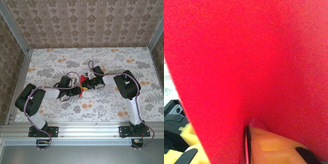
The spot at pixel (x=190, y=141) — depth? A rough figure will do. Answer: 12 cm
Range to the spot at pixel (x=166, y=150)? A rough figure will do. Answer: 11 cm
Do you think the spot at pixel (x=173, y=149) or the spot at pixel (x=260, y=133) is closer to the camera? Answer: the spot at pixel (x=260, y=133)
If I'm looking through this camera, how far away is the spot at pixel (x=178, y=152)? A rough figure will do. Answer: 10 cm
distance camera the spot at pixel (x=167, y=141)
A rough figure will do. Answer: 13 cm
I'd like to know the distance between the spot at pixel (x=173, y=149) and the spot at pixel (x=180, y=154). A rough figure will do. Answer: 4 cm
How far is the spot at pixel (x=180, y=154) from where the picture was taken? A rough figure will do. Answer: 10 cm
